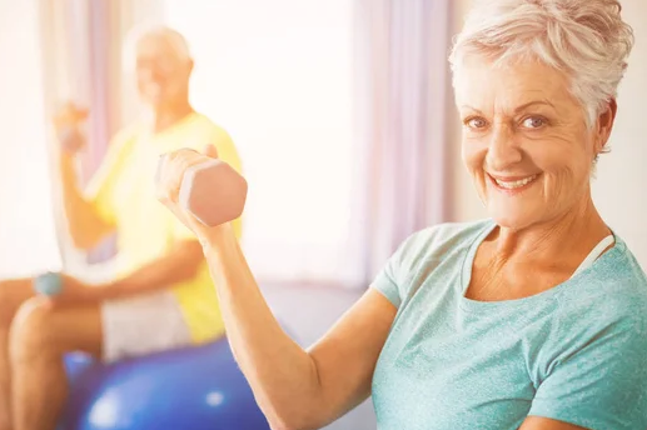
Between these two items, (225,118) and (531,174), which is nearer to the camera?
(531,174)

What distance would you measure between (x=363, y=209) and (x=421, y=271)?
774 mm

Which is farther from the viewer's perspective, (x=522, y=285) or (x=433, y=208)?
(x=433, y=208)

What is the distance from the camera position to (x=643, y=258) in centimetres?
113

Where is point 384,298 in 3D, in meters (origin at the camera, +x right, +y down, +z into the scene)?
(0.09, 0.12, 0.93)

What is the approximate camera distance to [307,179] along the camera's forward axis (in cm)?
206

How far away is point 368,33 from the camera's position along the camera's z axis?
1.70m

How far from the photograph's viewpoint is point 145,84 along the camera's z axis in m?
1.38

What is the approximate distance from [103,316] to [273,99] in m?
0.98

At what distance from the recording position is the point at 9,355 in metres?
1.36

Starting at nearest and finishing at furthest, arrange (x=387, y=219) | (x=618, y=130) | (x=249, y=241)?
1. (x=618, y=130)
2. (x=387, y=219)
3. (x=249, y=241)

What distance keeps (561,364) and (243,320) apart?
1.19ft

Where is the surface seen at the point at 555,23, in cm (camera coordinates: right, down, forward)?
(25, -21, 73)

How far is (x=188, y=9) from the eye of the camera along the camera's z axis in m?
1.93

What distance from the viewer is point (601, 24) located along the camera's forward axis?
0.74 meters

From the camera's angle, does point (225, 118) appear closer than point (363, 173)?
No

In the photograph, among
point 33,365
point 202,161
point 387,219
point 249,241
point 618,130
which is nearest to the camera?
point 202,161

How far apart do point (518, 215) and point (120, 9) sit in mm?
1295

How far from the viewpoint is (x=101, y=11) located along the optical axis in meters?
1.68

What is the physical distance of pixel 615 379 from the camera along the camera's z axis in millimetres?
667

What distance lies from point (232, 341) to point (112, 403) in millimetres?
567

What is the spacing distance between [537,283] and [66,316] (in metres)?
0.95

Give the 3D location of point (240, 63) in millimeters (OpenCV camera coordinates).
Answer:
(-256, -472, 2071)
